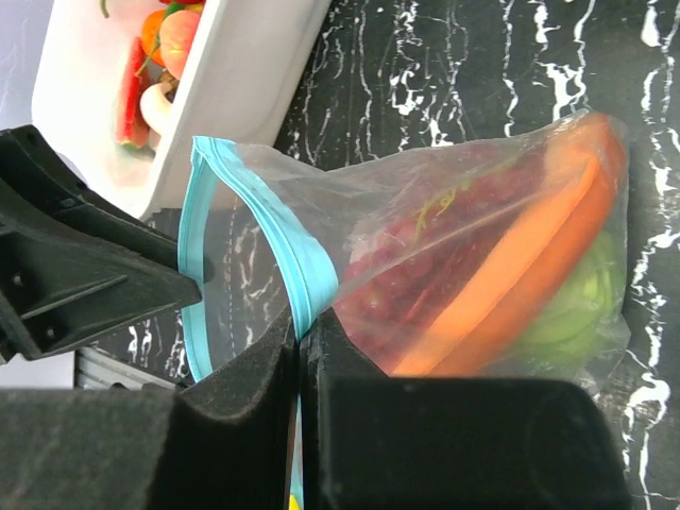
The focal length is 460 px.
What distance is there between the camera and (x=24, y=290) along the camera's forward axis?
0.649ft

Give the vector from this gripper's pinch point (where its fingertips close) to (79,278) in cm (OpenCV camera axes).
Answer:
(-10.4, -0.8, 5.2)

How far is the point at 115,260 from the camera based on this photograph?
0.200 meters

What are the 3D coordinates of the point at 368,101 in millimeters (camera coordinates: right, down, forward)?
(27, -146, 441)

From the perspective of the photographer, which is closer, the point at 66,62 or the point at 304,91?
the point at 304,91

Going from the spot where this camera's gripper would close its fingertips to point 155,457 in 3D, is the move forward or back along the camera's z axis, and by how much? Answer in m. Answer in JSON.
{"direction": "back", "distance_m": 0.114}

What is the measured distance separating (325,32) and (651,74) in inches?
11.74

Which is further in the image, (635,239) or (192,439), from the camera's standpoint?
(635,239)

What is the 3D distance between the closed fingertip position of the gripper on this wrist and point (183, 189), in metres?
0.335

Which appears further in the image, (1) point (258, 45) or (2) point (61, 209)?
(1) point (258, 45)

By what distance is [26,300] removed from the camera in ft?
0.650

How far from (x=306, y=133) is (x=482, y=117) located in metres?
0.189

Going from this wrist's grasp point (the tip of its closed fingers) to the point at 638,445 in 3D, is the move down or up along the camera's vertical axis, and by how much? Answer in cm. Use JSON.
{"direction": "down", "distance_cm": 10.7}

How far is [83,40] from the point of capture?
0.557 m

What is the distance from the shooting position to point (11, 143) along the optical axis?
215mm

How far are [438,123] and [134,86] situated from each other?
1.311ft

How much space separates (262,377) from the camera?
0.292 feet

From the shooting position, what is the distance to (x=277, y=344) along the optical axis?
111 mm

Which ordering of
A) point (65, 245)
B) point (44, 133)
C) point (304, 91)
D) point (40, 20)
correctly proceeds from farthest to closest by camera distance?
point (40, 20) > point (44, 133) > point (304, 91) > point (65, 245)

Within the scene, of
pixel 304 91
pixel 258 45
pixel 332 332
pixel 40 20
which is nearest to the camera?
pixel 332 332

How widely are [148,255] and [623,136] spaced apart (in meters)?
0.310

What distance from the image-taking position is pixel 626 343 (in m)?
0.306

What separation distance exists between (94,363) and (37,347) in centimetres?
64.1

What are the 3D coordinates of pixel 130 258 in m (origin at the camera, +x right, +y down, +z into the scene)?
(-0.093, 0.002, 0.202)

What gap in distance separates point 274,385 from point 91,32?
0.631 m

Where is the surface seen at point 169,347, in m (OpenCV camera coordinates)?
(-0.237, 0.129, 0.632)

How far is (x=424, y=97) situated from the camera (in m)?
0.405
